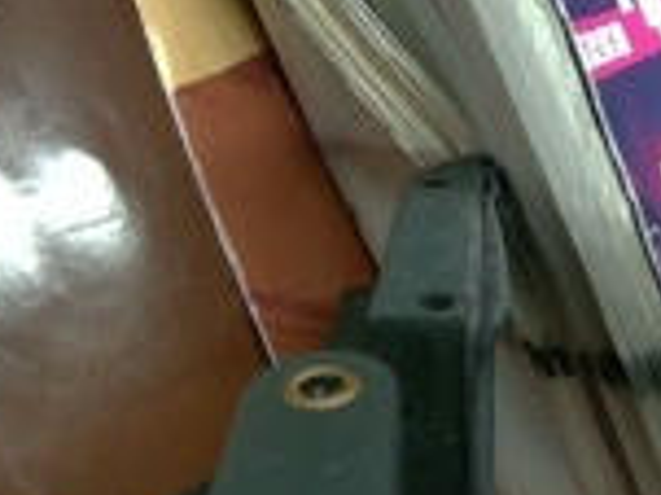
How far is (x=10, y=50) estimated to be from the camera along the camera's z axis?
0.352 feet

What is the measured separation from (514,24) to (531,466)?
51 mm

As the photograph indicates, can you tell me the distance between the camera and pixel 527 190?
9.6cm

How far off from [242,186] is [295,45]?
0.053 ft

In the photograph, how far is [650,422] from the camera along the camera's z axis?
9.2cm

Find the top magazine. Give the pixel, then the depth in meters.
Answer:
(549, 54), 0.093 meters

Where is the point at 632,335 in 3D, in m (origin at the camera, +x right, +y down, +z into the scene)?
(0.030, 0.009, 0.092)

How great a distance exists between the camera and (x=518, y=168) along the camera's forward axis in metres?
0.096

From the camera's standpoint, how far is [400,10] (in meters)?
0.101

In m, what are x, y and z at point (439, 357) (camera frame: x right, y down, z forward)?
(0.009, 0.008, 0.074)

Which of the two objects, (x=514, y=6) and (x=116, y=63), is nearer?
(x=514, y=6)

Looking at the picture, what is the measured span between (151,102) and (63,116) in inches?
0.42

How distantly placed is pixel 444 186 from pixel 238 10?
31mm

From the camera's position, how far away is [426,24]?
0.098 meters

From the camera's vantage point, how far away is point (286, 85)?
4.28 inches

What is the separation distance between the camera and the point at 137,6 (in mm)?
118
